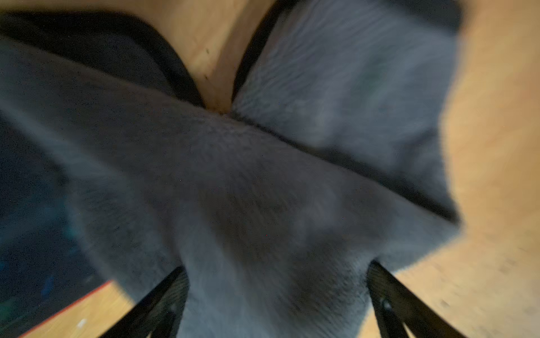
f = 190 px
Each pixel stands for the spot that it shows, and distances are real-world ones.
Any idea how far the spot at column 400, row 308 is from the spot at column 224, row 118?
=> Roughly 11 centimetres in a straight line.
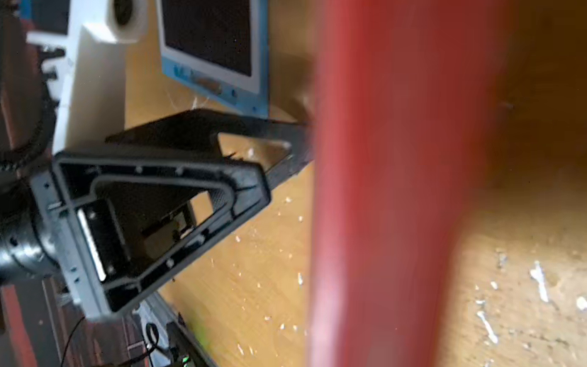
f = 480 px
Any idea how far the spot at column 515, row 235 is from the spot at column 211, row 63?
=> Roughly 22 centimetres in a straight line.
